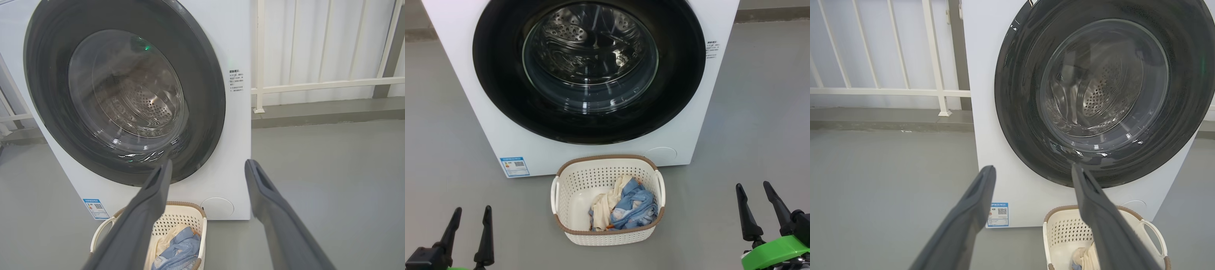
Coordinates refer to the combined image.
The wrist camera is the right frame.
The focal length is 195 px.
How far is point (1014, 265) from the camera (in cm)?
50.7
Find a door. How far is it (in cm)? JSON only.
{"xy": [1024, 127], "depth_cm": 42.5}
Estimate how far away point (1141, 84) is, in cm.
45.5
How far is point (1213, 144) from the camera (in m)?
1.280
